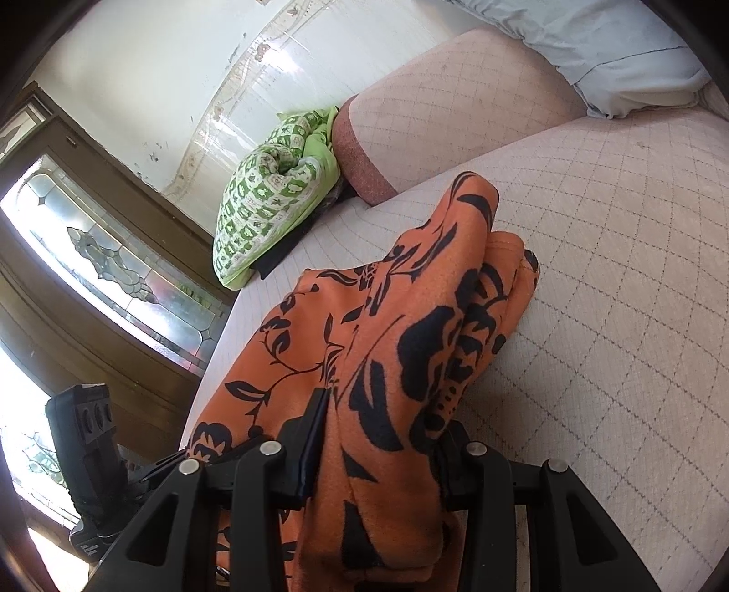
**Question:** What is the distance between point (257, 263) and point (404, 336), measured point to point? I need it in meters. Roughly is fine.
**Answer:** 0.68 meters

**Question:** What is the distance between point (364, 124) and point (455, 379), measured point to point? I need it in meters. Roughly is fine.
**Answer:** 0.54 meters

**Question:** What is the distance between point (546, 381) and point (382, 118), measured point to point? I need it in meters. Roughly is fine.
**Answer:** 0.51 meters

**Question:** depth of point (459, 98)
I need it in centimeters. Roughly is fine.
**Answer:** 35 centimeters

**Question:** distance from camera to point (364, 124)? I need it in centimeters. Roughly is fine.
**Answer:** 45 centimeters

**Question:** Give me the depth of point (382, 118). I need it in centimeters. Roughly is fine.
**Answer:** 43 centimeters

